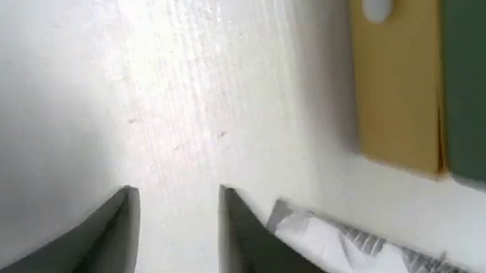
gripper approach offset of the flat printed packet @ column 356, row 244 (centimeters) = 6.4
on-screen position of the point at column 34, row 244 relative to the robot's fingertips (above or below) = below
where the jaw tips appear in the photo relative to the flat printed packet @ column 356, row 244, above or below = above
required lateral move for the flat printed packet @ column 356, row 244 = right
